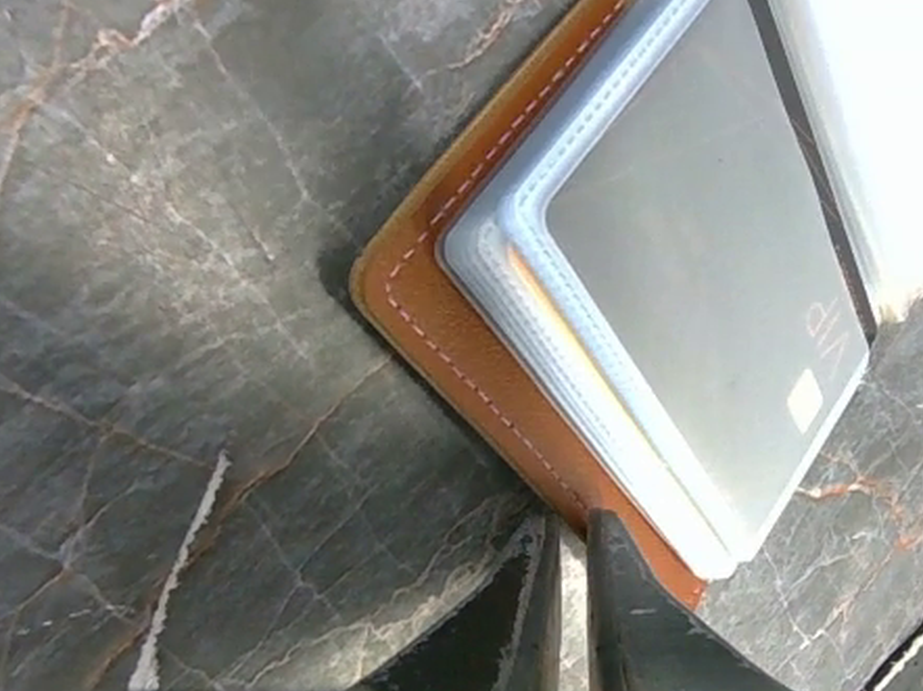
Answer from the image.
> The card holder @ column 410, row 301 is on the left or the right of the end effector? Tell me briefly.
For the card holder, it's left.
